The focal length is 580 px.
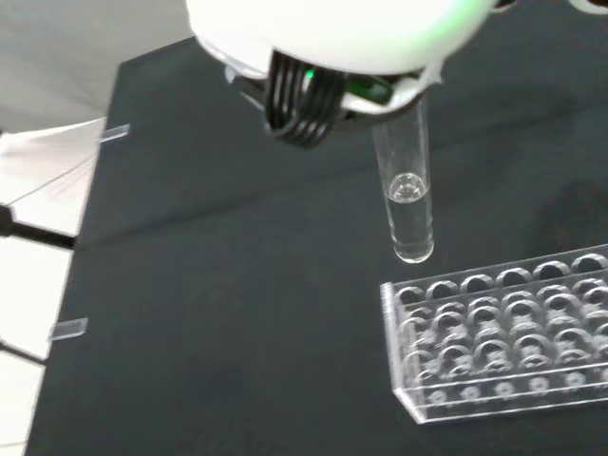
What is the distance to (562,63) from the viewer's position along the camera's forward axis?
57.6cm

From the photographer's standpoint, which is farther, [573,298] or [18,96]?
[18,96]

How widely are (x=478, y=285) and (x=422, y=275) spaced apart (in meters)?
0.06

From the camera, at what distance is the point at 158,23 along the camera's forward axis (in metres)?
1.25

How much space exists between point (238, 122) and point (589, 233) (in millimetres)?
416

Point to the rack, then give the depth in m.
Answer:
(503, 338), 0.444 m

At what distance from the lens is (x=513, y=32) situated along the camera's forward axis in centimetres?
62.2

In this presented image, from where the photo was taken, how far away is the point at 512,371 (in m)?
0.43

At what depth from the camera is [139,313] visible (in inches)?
23.89

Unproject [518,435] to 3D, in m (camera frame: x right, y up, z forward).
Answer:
(0.149, -0.146, 0.412)

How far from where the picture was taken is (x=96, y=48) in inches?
54.22

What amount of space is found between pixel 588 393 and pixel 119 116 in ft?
2.21

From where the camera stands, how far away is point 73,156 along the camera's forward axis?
1986 mm

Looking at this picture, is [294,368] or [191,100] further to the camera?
[191,100]

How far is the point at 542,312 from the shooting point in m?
0.44

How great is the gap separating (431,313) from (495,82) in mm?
269

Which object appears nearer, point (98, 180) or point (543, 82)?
point (543, 82)

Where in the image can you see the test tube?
(407, 204)

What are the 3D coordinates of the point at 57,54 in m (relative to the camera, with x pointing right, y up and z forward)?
(-0.612, 0.429, 1.439)
